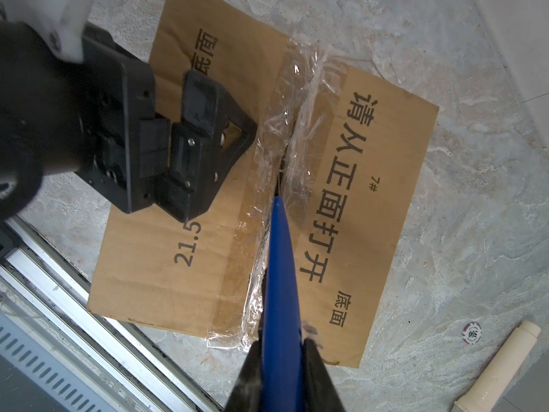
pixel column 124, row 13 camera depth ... 12.4 inches
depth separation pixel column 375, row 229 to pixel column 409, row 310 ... 8.5 inches
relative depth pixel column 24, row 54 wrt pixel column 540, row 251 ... -13.8 inches
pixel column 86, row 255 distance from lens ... 12.4 inches
